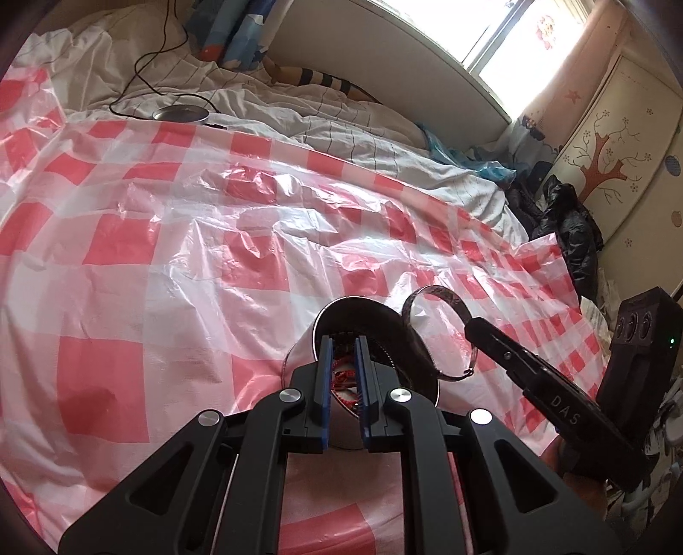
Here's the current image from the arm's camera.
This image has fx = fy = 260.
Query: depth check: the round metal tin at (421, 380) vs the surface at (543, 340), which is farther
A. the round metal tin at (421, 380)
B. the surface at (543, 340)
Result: B
